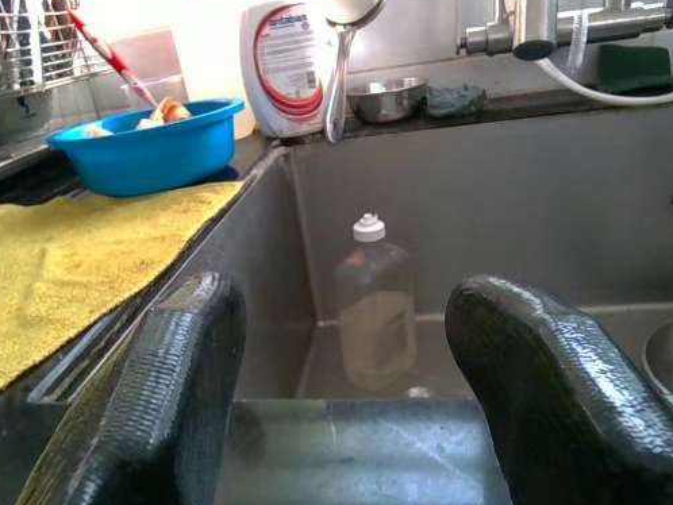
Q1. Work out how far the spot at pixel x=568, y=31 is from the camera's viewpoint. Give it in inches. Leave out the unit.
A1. 18.7

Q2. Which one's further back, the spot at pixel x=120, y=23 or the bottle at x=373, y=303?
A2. spot at pixel x=120, y=23

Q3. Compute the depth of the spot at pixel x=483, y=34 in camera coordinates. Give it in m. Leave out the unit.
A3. 0.500

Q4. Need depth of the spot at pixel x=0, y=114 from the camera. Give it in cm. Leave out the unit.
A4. 48.5

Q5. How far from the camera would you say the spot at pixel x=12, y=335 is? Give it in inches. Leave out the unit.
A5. 9.6

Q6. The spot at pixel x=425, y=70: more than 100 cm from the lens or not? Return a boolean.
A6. False

